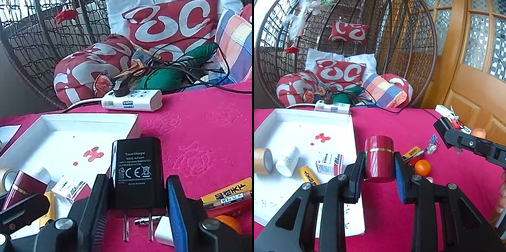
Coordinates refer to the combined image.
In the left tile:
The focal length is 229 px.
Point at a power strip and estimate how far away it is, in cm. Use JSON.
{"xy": [132, 100], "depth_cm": 42.7}
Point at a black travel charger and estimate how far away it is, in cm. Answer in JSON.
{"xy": [136, 172], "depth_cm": 11.7}
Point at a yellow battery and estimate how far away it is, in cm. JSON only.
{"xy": [230, 196], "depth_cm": 20.3}
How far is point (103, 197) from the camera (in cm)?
9.9
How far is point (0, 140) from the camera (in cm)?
51.3
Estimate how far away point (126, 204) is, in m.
0.107
